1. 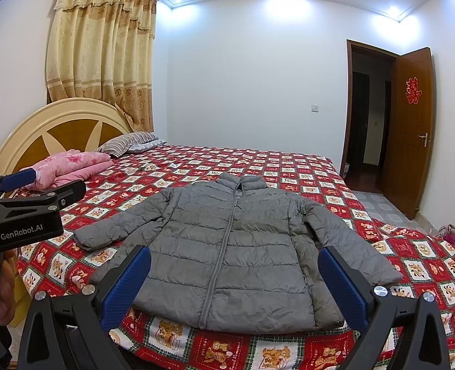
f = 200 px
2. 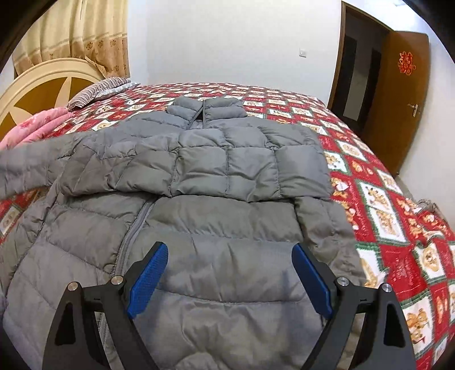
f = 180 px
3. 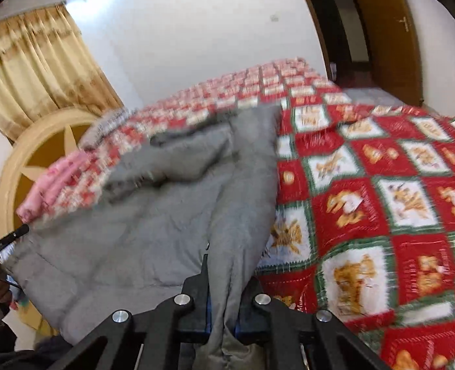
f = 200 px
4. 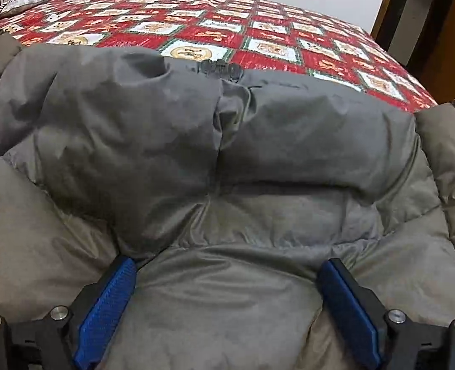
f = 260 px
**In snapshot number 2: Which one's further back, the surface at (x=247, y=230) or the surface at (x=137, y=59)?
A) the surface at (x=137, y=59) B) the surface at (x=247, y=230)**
A) the surface at (x=137, y=59)

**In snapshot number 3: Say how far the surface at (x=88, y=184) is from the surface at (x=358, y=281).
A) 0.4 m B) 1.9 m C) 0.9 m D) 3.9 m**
C) 0.9 m

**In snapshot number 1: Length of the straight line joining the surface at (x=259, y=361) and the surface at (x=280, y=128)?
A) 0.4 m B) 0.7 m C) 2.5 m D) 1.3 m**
C) 2.5 m

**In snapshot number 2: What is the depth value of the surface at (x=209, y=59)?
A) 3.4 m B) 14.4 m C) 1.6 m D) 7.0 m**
C) 1.6 m

